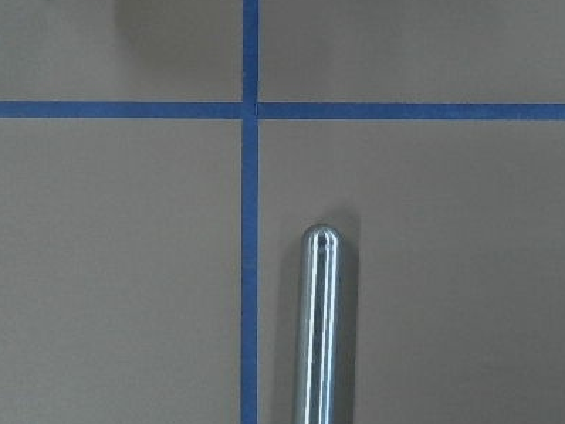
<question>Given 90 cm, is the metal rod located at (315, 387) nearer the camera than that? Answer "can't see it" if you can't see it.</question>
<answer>yes</answer>
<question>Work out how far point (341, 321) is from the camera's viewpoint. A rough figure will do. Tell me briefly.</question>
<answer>Roughly 39 cm.</answer>
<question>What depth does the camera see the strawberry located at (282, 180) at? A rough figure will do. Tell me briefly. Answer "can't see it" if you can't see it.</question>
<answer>can't see it</answer>
